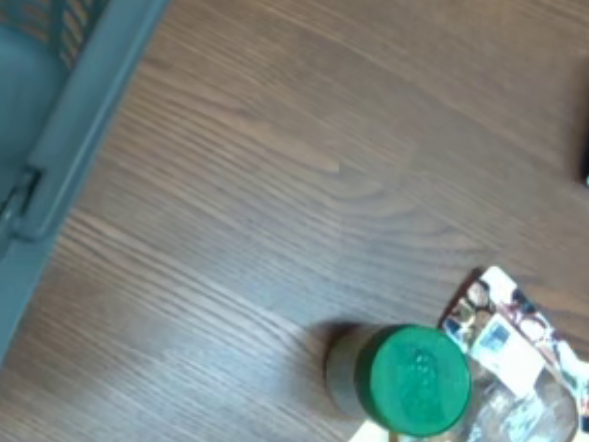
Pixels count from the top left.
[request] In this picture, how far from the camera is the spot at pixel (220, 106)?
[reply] about 19.2 in
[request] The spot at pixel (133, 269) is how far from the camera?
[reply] about 17.9 in
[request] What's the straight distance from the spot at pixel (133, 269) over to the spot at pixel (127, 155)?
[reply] about 3.1 in
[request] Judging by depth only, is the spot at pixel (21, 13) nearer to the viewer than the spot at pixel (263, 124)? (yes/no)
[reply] yes
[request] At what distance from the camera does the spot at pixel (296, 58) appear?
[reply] about 20.1 in
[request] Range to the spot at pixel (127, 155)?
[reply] about 18.3 in
